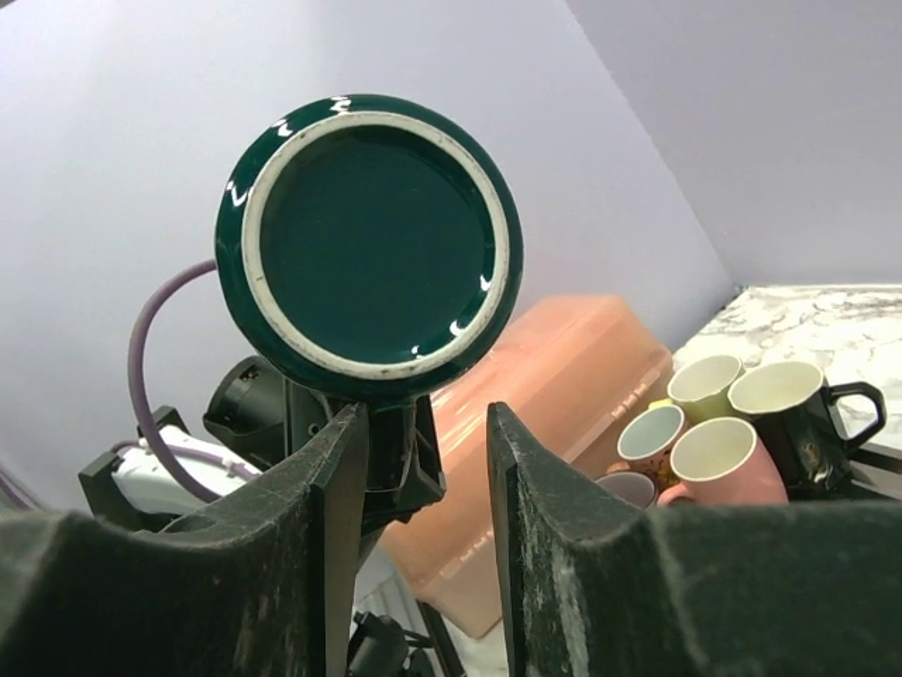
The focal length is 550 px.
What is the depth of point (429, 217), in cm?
15.5
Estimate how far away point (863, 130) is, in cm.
62.1
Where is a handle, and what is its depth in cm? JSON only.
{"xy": [850, 388], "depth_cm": 47.8}
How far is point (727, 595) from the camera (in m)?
0.03
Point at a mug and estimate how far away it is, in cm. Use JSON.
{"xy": [787, 398], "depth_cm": 51.0}
